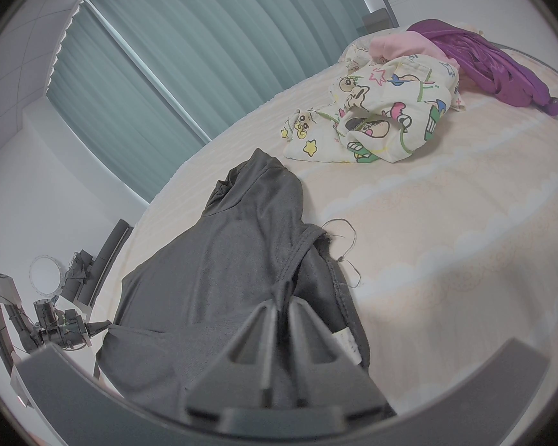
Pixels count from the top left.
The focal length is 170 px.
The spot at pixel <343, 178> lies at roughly 0.17 meters from the camera.
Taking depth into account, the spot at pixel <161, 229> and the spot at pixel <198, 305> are 0.41 meters apart.
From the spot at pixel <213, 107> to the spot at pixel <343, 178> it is 1.58 meters.
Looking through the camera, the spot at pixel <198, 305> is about 0.17 meters away.
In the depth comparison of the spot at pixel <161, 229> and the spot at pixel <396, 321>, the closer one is the spot at pixel <396, 321>.
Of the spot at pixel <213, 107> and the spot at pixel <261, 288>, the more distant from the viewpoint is the spot at pixel <213, 107>.
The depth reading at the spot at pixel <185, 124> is 1.32 meters.
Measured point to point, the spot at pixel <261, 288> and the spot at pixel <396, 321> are 0.10 meters apart.
